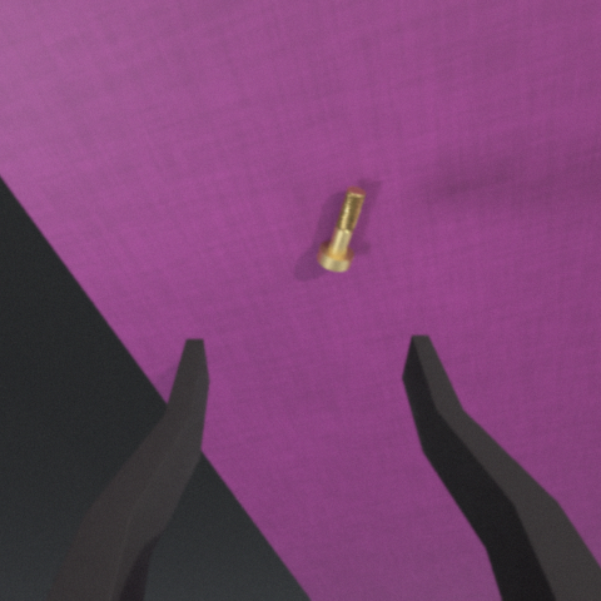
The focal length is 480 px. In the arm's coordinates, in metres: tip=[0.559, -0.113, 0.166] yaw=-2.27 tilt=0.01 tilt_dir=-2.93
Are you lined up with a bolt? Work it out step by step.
Bolt: at (338, 248)
Where the gripper would land: (291, 195)
Error right in the picture ≈ 0.024 m
Error up in the picture ≈ -0.024 m
Picture right, in the arm's axes = (cos(yaw), sin(yaw)) = (cos(-2.27), sin(-2.27)) = (-0.644, -0.765)
Picture up, in the arm's axes = (-sin(yaw), cos(yaw)) = (0.765, -0.644)
Move = error right × picture right + error up × picture up = 0.024 × (-0.644, -0.765) + (-0.024) × (0.765, -0.644) = (-0.034, -0.003) m
Target = tip + move = (0.559, -0.113) + (-0.034, -0.003) = (0.525, -0.116) m
Length of the move = √((-0.034)² + (-0.003)²) = 0.034 m
Lined up (within 0.02 m)? 0.034 ≥ 0.02, so no
